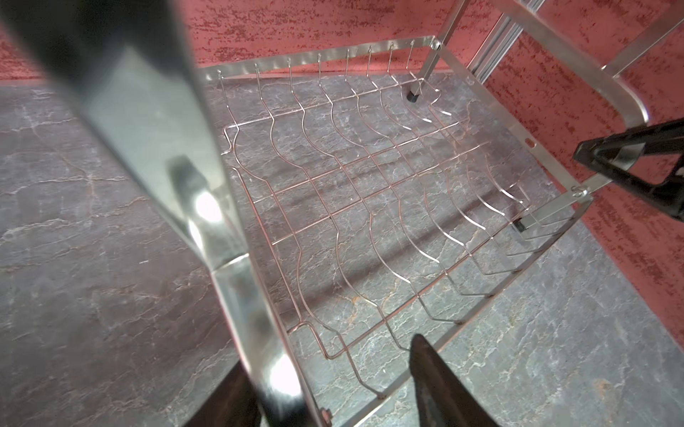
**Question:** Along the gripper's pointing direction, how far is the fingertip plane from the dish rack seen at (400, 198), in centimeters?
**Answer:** 20.2 centimeters

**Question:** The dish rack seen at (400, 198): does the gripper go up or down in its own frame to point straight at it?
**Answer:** Down

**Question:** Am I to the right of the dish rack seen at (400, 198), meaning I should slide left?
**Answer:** No

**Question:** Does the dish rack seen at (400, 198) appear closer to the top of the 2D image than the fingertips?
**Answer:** Yes

